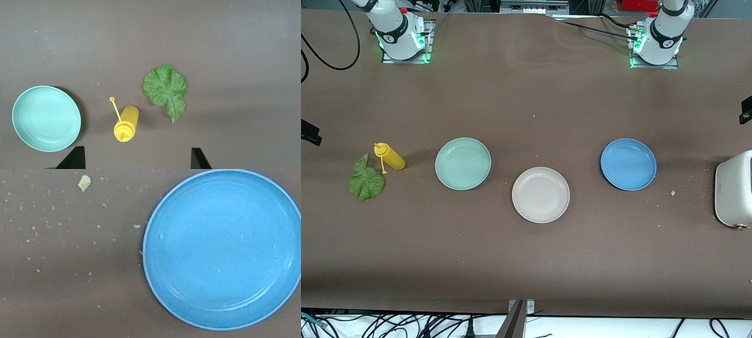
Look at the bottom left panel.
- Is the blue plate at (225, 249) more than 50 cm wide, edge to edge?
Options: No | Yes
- No
